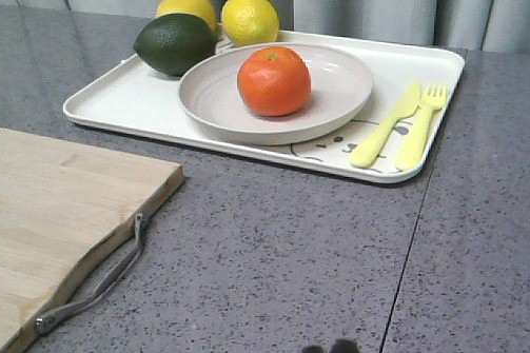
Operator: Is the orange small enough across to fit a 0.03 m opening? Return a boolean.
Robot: false
